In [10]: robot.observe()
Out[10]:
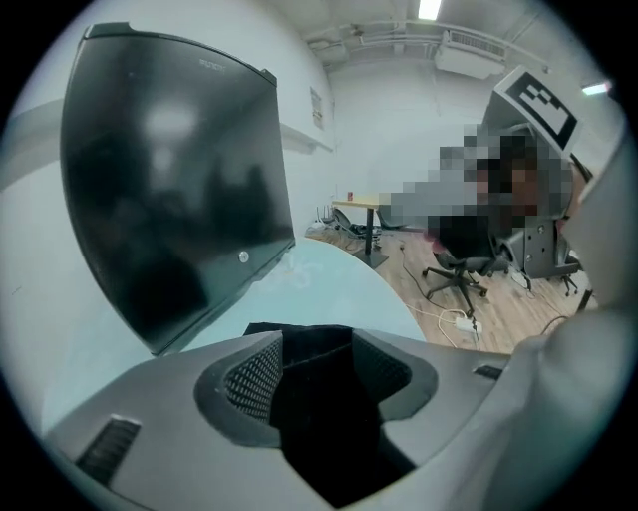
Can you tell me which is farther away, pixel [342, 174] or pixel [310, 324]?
pixel [342, 174]
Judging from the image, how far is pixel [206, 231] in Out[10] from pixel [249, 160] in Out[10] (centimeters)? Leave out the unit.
15.4
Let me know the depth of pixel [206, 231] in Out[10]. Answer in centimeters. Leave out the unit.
18.9
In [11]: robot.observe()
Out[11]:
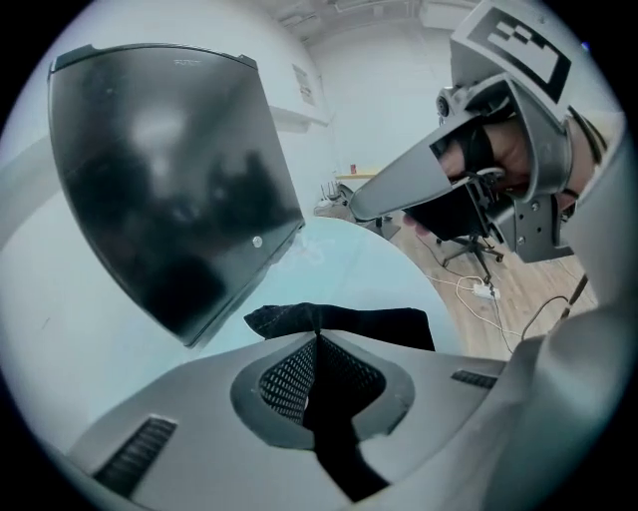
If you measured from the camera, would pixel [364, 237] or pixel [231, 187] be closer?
pixel [231, 187]
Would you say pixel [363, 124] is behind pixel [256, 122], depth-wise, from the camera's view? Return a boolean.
True
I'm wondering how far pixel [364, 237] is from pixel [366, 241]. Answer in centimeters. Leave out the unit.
1.8
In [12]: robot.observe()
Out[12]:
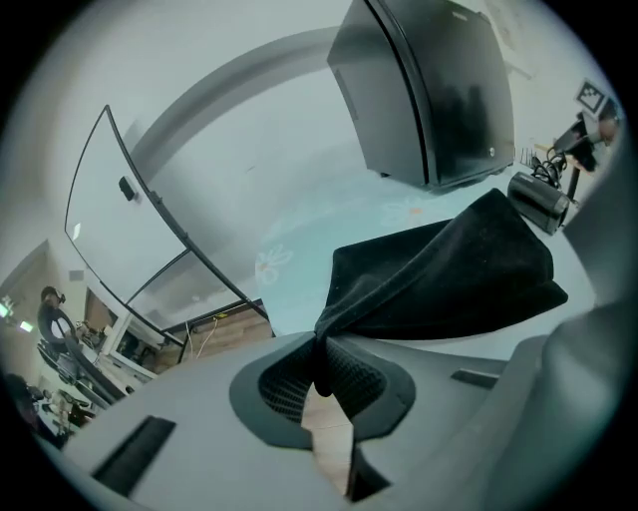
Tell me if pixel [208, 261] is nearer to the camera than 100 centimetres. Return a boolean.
True
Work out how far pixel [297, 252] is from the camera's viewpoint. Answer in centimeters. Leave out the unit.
34.5
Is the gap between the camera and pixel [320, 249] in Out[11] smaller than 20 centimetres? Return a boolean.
False
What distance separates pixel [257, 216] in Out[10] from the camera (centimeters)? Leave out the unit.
28.1
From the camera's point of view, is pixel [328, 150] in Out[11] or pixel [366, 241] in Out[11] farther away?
pixel [328, 150] in Out[11]
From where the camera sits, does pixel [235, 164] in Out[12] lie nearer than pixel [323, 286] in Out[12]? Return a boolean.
False
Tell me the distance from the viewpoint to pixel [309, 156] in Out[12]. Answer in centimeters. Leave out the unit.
71.7
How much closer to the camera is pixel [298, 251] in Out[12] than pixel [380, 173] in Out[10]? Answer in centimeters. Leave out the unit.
189.9
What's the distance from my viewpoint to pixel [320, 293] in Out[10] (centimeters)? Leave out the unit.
27.6
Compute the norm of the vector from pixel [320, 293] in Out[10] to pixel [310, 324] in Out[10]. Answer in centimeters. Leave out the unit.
7.2
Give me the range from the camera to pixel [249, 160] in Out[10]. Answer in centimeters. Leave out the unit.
23.5
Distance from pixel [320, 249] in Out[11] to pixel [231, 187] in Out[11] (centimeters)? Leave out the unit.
21.8
